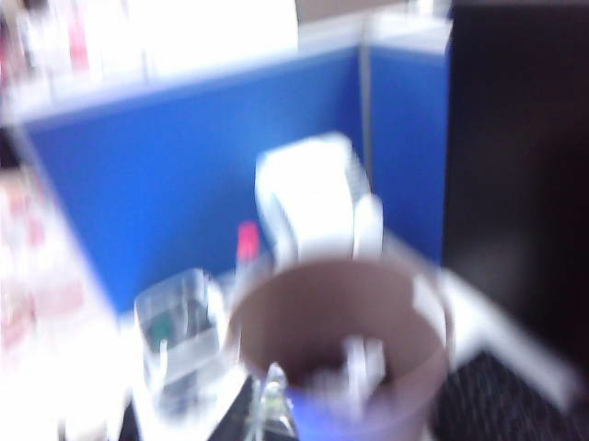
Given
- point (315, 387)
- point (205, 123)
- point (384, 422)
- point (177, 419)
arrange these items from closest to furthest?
point (384, 422) → point (315, 387) → point (177, 419) → point (205, 123)

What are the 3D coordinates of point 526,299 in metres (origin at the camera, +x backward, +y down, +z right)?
(-0.446, 0.086, 0.241)

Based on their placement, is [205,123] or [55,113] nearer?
[55,113]

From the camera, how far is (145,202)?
0.725 meters

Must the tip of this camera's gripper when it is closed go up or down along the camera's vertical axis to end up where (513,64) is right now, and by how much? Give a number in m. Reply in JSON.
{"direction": "up", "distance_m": 0.165}

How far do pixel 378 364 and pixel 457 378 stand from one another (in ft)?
0.383

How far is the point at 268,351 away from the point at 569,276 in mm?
302

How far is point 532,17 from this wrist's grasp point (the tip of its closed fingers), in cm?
34.6

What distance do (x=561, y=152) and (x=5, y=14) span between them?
193.5 centimetres

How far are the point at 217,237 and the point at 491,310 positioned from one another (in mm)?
510

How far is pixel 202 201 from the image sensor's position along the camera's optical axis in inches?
30.47

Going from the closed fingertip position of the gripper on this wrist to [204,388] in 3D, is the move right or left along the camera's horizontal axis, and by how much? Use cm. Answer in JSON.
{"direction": "left", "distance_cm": 14.0}

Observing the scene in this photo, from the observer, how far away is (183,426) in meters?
0.617

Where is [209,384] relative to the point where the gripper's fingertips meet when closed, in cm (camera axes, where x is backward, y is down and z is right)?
(-57.3, 22.6, -13.5)

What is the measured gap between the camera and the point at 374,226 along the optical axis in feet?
2.220

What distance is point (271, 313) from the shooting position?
0.449m

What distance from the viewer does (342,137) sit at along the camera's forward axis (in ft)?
2.834

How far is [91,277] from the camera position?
29.03 inches

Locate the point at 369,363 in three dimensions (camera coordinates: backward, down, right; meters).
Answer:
(-0.522, 0.180, 0.087)

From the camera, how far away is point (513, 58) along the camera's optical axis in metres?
0.345

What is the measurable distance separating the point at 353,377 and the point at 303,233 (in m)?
0.218

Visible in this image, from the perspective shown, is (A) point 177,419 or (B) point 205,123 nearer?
(A) point 177,419

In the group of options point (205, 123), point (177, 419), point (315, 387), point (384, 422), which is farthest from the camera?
point (205, 123)

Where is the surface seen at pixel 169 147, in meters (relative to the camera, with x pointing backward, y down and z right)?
(-0.703, -0.120, -0.218)

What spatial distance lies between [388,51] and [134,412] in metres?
0.716

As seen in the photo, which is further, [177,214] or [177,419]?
[177,214]

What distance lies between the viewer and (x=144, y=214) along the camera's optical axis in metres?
0.732
